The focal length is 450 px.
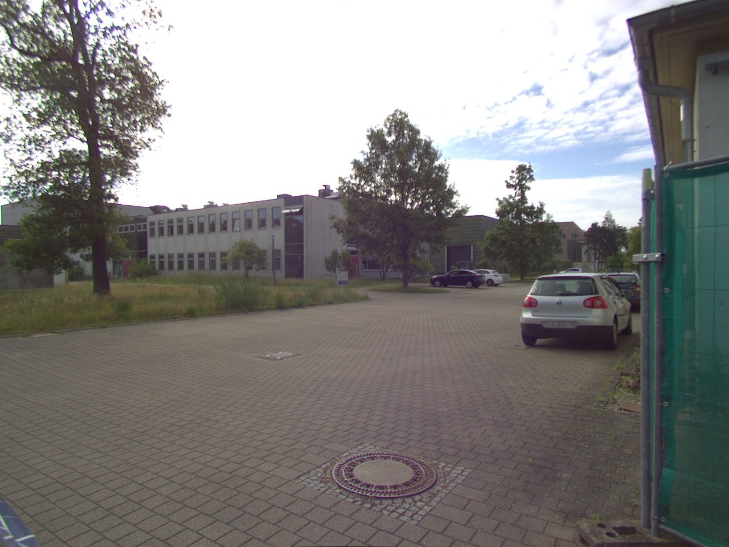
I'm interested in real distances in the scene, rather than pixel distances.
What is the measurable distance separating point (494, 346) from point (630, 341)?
9.41 feet

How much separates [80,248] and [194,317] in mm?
8972

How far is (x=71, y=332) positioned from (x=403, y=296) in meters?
18.6

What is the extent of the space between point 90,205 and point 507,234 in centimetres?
4558

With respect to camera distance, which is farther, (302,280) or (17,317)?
(302,280)

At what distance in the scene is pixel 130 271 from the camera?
49169 millimetres

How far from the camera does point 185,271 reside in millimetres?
50881

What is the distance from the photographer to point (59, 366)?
7519 mm

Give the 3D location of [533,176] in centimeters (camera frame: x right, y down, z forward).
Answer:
(2010, -1118, 5476)

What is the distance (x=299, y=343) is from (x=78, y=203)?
12.6m

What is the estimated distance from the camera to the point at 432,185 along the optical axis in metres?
29.8

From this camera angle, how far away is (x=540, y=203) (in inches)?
2138

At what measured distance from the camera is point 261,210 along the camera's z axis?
144ft

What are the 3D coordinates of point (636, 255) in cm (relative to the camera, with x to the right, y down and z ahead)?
(4101, -266, 7014)

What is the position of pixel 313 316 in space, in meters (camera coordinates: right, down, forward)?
(-1.75, 1.41, 15.49)

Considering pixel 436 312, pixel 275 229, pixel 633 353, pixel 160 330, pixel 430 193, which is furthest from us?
pixel 275 229

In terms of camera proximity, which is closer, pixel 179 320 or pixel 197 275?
pixel 179 320

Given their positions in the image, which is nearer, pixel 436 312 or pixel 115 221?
pixel 436 312

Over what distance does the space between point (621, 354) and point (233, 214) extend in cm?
4291

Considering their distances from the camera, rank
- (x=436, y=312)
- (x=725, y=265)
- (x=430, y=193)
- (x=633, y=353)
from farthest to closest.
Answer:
1. (x=430, y=193)
2. (x=436, y=312)
3. (x=633, y=353)
4. (x=725, y=265)

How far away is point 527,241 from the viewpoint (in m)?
56.5

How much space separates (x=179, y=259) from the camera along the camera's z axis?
51.6m

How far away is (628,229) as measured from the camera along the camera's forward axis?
2881 inches
